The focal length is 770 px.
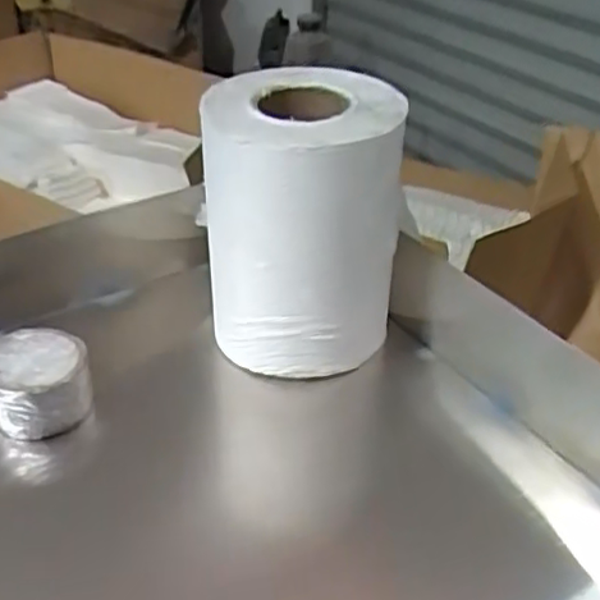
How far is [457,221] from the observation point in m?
1.669

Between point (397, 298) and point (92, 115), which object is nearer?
point (397, 298)

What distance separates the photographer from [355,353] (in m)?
0.707

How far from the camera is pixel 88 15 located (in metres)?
2.598

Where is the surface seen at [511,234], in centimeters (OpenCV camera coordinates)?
(36.1, -11.1, 133.2)

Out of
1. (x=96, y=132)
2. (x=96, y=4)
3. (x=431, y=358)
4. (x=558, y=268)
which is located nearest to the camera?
(x=431, y=358)

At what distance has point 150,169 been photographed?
5.945ft

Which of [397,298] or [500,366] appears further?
[397,298]

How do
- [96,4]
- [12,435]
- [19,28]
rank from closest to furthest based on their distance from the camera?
[12,435], [19,28], [96,4]

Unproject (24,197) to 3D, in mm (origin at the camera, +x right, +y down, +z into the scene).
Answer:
(-687, -255, 1926)

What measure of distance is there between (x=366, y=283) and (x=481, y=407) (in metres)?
0.149

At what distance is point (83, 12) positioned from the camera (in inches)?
100.86

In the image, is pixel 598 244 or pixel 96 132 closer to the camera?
pixel 598 244

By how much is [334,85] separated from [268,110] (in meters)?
0.073

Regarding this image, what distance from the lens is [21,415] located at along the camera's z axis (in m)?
0.613

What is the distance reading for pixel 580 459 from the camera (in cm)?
61.4

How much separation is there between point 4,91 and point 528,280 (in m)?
1.478

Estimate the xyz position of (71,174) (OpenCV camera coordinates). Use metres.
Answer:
(-0.550, -0.300, 1.857)

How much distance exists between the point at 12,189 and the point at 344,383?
57.76 inches

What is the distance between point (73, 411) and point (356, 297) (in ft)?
0.872

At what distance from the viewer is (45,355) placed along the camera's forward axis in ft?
2.103

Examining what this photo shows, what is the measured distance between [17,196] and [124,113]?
0.406 metres

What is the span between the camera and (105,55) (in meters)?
1.891
